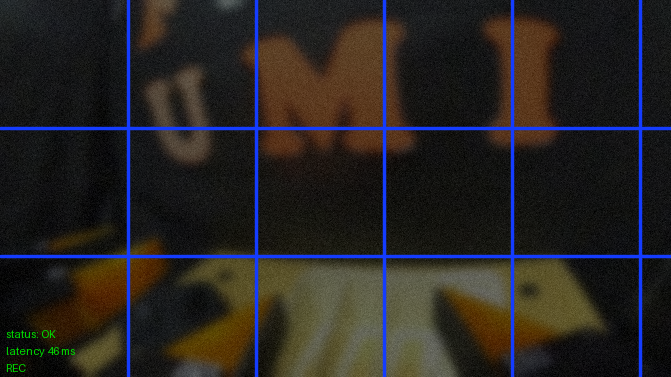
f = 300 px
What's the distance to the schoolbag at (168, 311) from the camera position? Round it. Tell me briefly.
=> Looks like 19 inches.
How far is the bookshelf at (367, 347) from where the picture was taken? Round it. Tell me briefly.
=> 18 inches.
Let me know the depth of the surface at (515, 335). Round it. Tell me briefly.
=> Looks like 3 inches.
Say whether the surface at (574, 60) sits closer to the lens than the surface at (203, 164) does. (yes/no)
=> Yes
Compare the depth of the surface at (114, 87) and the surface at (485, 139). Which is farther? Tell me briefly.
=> The surface at (114, 87) lies farther out.
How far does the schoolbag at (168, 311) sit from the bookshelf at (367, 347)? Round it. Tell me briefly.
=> 16 inches
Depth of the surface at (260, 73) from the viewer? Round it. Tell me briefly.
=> Roughly 22 inches from the viewpoint.
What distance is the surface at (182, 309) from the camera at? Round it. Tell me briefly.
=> Somewhere near 20 inches.
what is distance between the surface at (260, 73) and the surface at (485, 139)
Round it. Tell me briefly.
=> Close to 19 inches.
